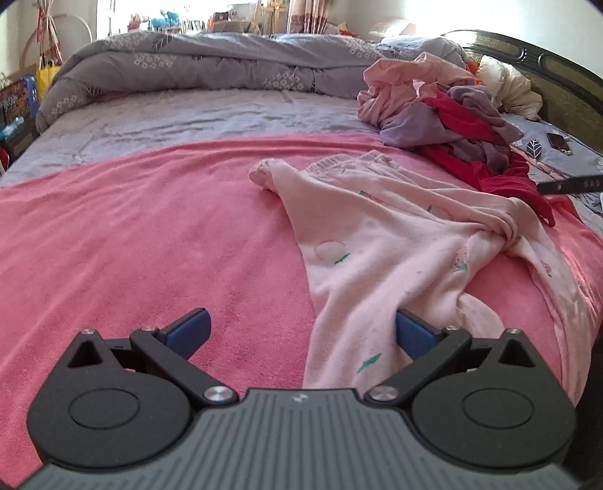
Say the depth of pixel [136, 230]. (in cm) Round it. 24 cm from the camera.
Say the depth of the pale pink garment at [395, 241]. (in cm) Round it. 20 cm from the camera.
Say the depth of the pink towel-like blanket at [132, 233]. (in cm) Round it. 23 cm from the camera.
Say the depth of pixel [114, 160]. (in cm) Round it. 35 cm from the camera.
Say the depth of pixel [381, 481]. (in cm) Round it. 3 cm from the camera.
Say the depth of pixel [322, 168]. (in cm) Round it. 31 cm from the camera.
